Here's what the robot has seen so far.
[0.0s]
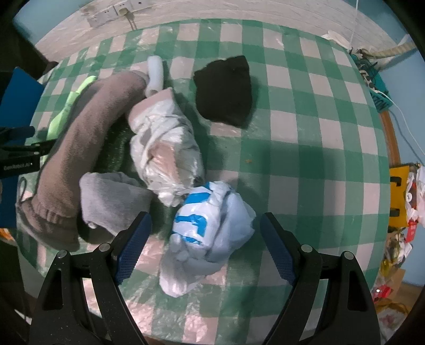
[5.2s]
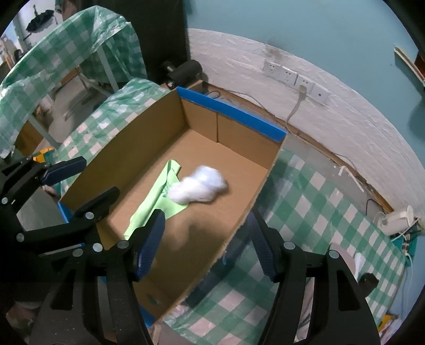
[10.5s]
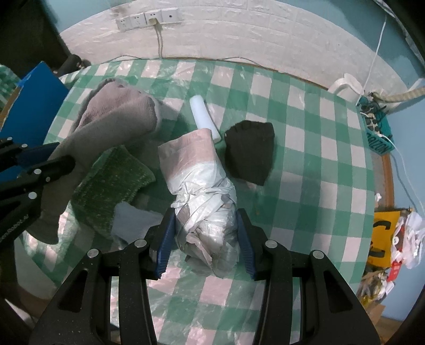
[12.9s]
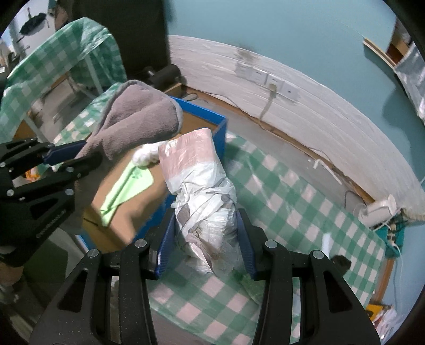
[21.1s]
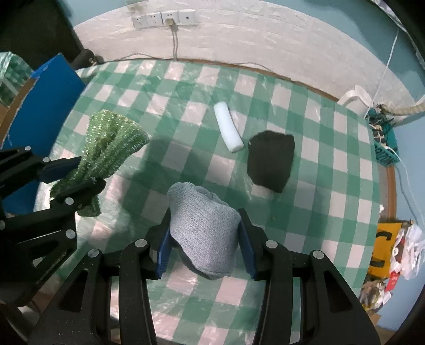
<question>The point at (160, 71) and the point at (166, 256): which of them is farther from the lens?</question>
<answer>the point at (160, 71)</answer>
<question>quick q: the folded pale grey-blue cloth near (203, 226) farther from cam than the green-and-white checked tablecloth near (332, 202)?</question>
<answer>no</answer>
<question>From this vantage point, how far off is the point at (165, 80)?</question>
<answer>0.234 m</answer>
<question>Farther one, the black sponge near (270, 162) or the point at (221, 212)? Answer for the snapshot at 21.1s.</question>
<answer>the black sponge near (270, 162)</answer>
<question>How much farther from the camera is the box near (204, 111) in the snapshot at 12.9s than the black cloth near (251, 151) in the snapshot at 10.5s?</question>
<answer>0.124 m</answer>
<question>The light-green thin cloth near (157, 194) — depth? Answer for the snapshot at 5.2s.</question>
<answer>0.288 m</answer>
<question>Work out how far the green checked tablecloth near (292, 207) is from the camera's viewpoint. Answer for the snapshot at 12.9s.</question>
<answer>0.313 m</answer>
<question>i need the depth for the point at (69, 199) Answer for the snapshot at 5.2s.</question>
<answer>0.194 m</answer>
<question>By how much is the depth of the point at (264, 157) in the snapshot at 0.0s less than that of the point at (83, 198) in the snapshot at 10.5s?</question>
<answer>0.026 m</answer>
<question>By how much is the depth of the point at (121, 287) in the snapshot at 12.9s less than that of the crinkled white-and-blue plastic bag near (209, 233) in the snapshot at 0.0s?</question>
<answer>0.050 m</answer>
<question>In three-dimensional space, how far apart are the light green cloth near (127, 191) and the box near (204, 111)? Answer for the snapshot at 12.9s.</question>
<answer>0.227 m</answer>
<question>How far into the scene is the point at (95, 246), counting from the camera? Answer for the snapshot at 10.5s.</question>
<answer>0.159 m</answer>
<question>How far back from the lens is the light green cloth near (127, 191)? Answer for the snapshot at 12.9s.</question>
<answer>0.322 m</answer>
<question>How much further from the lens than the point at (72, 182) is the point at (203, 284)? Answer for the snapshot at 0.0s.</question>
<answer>0.021 m</answer>
